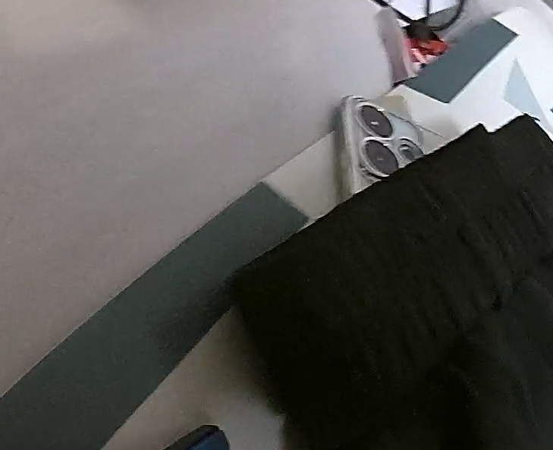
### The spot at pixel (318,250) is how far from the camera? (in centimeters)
The spot at pixel (318,250) lies at roughly 15.1 centimeters from the camera.

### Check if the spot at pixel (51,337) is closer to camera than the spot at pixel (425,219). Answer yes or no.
Yes.

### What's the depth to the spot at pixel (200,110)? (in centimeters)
The spot at pixel (200,110) lies at roughly 20.9 centimeters from the camera.

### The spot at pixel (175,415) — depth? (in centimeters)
The estimated depth of the spot at pixel (175,415) from the camera is 14.9 centimeters.

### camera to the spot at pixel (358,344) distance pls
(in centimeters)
The depth of the spot at pixel (358,344) is 14.7 centimeters.

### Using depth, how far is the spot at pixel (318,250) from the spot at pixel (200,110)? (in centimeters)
A straight line from the spot at pixel (318,250) to the spot at pixel (200,110) would be 8.7 centimeters long.

